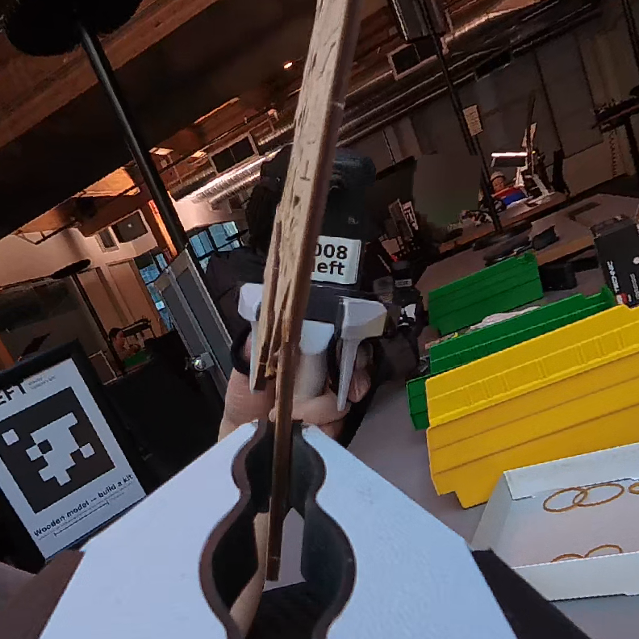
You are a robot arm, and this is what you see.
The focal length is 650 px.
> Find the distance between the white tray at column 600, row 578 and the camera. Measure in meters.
Around 0.437 meters.
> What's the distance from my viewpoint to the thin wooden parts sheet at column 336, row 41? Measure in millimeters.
It's 124 millimeters away.
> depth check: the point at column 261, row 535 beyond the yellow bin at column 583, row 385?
No
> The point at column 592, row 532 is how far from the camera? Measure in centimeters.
It's about 53.0 centimeters away.
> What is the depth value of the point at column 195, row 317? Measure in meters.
I'd say 1.048 meters.
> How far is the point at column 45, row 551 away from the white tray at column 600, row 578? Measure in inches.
It's about 32.9 inches.
